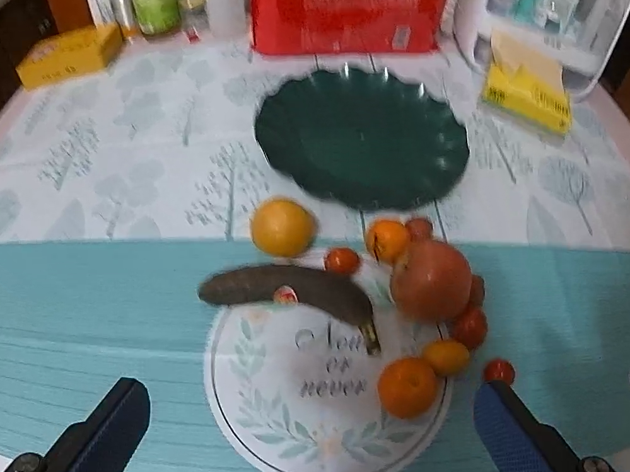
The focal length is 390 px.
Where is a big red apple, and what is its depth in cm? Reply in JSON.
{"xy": [432, 280], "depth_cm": 28.0}
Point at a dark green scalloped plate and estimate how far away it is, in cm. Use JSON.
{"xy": [363, 142], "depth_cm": 41.9}
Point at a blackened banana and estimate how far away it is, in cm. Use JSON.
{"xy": [291, 293], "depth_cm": 30.6}
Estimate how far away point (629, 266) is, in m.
0.357
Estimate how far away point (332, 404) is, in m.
0.289
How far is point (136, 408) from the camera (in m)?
0.100
